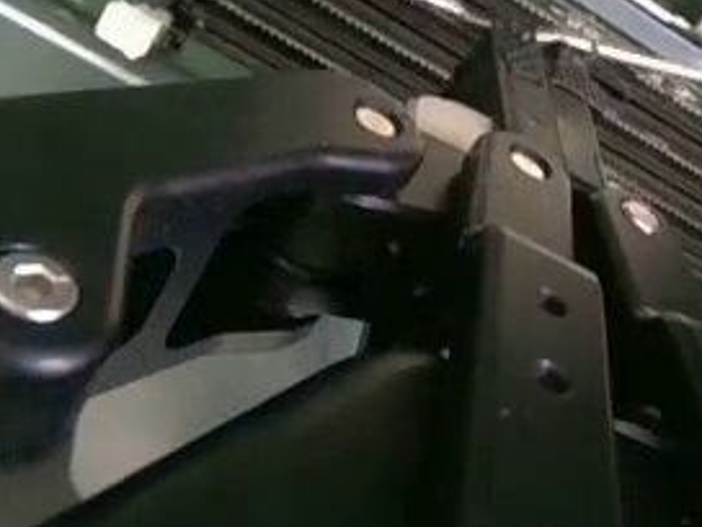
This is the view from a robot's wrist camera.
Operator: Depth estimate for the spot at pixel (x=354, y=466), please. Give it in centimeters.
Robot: 7.6 centimetres
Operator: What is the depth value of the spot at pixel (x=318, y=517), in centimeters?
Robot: 7.1 centimetres
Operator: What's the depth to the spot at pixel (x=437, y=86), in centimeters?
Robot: 18.1 centimetres
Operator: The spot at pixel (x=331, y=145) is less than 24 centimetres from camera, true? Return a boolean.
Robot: true
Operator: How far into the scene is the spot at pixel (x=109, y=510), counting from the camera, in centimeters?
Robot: 6.6 centimetres
